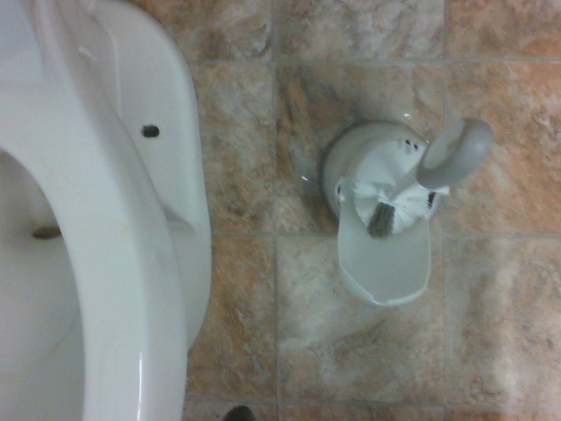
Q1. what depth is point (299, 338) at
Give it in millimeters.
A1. 754 mm

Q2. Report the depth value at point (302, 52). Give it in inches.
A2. 28.9 in

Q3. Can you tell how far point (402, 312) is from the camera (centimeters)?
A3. 74.5 cm

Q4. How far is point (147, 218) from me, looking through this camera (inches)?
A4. 15.5 in

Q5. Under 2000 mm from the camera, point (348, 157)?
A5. Yes

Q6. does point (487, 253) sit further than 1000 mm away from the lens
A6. No

